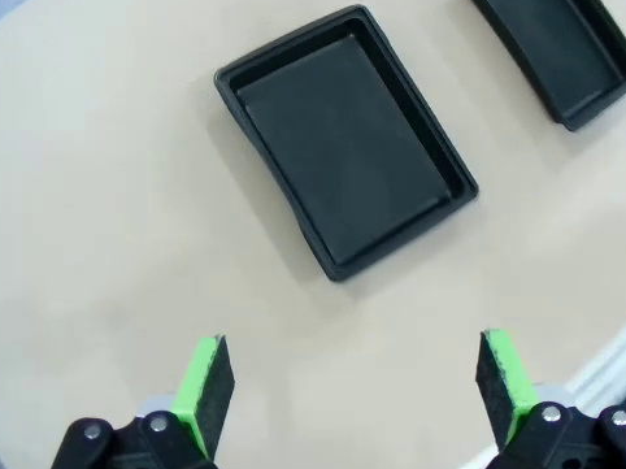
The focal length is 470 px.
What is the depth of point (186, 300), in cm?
34.6
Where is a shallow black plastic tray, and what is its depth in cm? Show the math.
Position in the image: (368, 169)
Edges: (286, 35), (407, 240)
Span in pixels = sqrt((407 - 286)**2 + (240 - 35)**2) = 238 px
Real span ~ 18.7 cm
Depth = focal length * real span / span in pixels = 470 * 18.7 / 238 = 36.9 cm
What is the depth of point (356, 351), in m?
0.365
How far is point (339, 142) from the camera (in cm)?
38.1
